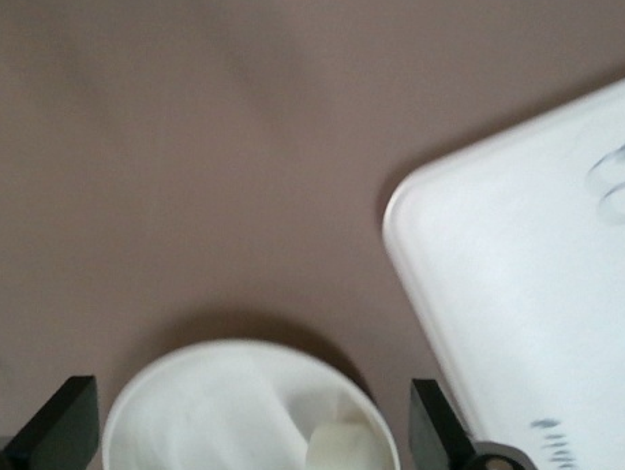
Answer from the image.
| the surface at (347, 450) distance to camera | 35.2 centimetres. |
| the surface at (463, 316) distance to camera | 33.1 centimetres. |
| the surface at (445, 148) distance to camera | 30.5 centimetres. |
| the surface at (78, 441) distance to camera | 13.8 centimetres. |
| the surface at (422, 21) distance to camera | 28.5 centimetres. |
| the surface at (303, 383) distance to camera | 34.9 centimetres. |
